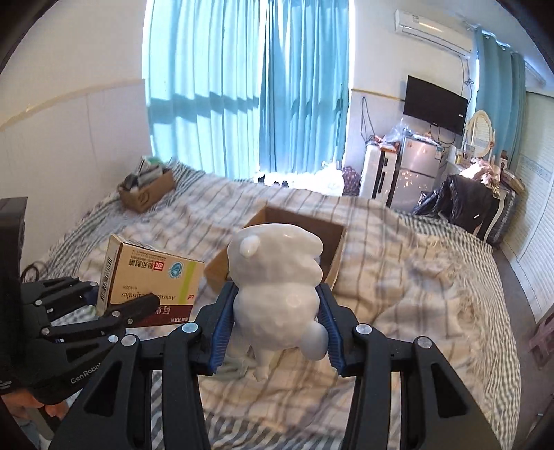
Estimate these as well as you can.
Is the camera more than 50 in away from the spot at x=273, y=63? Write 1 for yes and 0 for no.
1
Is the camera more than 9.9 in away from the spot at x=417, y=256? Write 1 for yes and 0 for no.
1
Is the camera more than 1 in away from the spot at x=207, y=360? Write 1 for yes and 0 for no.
1
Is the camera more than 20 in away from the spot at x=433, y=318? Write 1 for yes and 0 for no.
0
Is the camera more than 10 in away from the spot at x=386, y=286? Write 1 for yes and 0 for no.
1
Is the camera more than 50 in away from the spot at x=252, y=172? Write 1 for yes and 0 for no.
1
